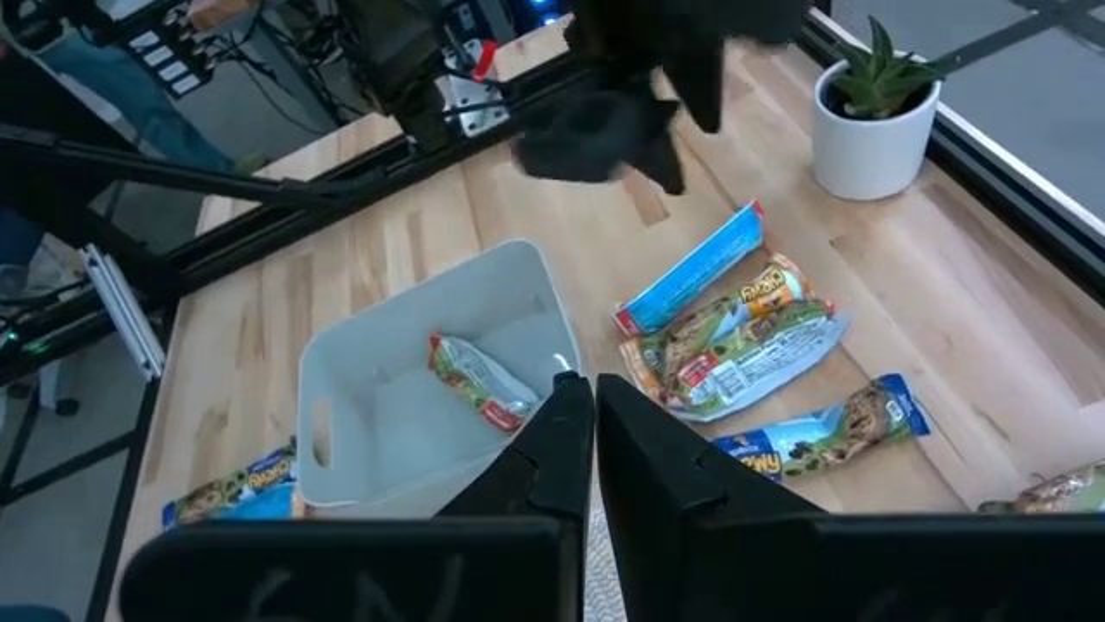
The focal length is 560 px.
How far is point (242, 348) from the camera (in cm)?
56.8
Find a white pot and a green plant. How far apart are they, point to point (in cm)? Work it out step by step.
White pot: pixel (869, 152), depth ~ 37.6 cm
Green plant: pixel (884, 76), depth ~ 36.1 cm
Gap across the image ~ 4.5 cm
Depth gap = 37.6 - 36.1 = 1.5 cm
Distance = sqrt(gap across the image**2 + depth gap**2) = sqrt(4.5**2 + 1.5**2) = 4.7 cm
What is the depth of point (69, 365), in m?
2.130
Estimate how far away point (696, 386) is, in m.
0.357
